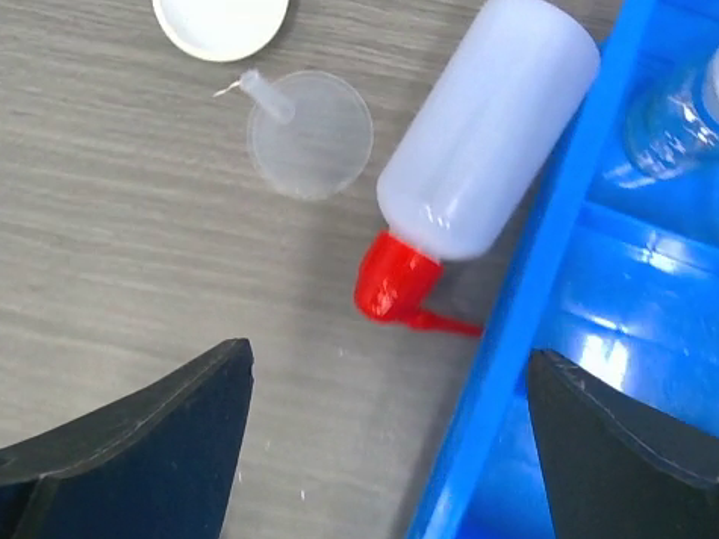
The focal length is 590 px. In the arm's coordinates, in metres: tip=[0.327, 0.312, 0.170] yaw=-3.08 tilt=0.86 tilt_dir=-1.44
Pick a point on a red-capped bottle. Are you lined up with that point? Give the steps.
Red-capped bottle: pixel (477, 133)
Spot straight below the gripper: (414, 325)
Error right in the image ≈ 0.027 m
Error up in the image ≈ 0.081 m
Image right, in the arm's axes = (cos(yaw), sin(yaw)) = (cos(-3.08), sin(-3.08)) = (-0.998, -0.062)
Image up, in the arm's axes = (-sin(yaw), cos(yaw)) = (0.062, -0.998)
Move = error right × image right + error up × image up = 0.027 × (-0.998, -0.062) + 0.081 × (0.062, -0.998) = (-0.022, -0.083) m
New position = tip + move = (0.327, 0.312) + (-0.022, -0.083) = (0.305, 0.229) m
Length of the move = √((-0.022)² + (-0.083)²) = 0.086 m
Lined up (within 0.02 m)? 0.086 ≥ 0.02, so no
